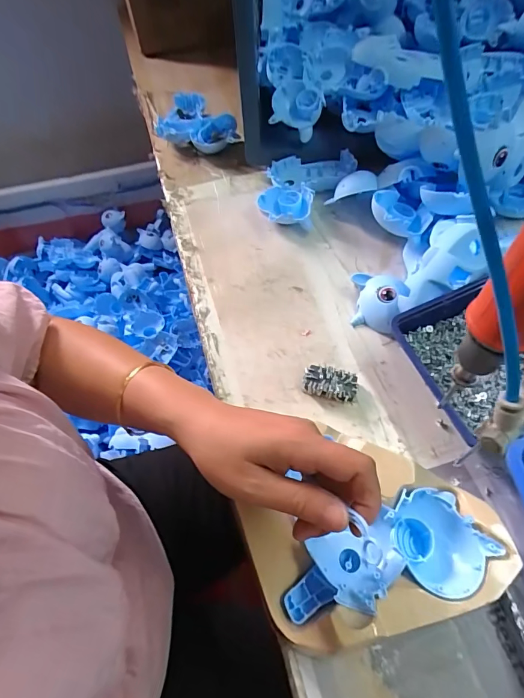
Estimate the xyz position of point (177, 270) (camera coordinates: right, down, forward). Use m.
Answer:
(-0.235, -0.220, 1.135)

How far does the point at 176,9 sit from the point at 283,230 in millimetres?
489

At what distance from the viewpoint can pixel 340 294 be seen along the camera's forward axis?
1.591 ft

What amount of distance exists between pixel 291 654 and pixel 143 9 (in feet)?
3.496

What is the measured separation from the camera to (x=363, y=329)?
460 mm

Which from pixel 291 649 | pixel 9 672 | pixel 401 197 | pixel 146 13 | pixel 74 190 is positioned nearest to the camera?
pixel 9 672

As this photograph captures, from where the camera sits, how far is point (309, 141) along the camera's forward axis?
0.584 m

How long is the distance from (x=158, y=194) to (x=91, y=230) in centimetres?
27.7

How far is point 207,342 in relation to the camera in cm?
46.2

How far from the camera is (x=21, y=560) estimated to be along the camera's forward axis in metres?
0.196

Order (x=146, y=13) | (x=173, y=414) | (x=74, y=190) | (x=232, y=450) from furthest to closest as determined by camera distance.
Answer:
1. (x=74, y=190)
2. (x=146, y=13)
3. (x=173, y=414)
4. (x=232, y=450)

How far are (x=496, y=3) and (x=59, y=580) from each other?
87.2 centimetres

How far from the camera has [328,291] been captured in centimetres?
48.9

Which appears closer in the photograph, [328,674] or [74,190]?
[328,674]

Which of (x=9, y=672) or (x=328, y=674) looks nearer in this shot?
(x=9, y=672)

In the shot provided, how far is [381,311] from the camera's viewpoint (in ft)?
1.476

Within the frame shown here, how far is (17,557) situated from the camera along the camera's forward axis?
0.641 ft

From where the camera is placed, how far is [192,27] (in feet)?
2.354

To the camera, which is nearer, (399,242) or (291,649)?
(291,649)

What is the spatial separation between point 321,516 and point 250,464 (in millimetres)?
50

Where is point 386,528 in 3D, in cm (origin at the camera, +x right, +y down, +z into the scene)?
(9.7, 13.9, 31.6)

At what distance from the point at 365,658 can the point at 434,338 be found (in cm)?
28.2

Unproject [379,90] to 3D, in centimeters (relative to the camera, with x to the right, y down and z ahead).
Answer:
(15.7, -34.6, 54.6)
